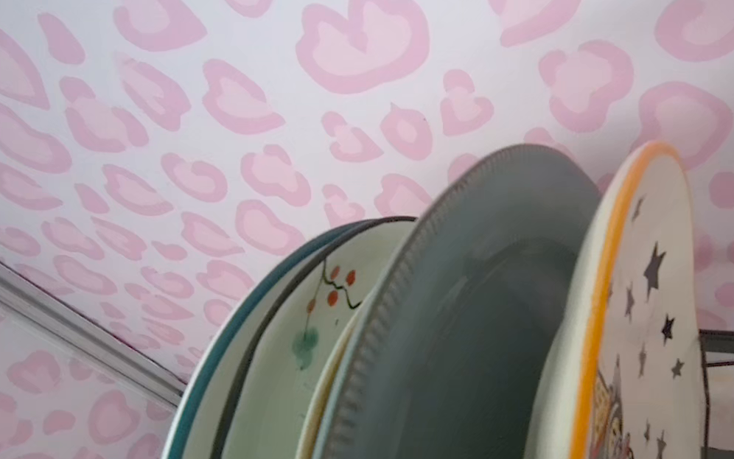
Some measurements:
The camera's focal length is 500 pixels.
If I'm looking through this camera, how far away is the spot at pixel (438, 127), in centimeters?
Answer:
Approximately 38.9 centimeters.
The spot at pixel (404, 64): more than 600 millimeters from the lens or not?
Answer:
No.
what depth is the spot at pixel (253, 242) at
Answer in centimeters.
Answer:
Approximately 56.0 centimeters.
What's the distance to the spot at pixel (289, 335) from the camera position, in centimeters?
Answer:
Approximately 16.5 centimeters.
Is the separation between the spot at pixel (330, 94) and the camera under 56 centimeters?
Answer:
Yes.
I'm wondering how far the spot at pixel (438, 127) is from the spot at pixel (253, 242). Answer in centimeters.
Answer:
Approximately 25.6 centimeters.
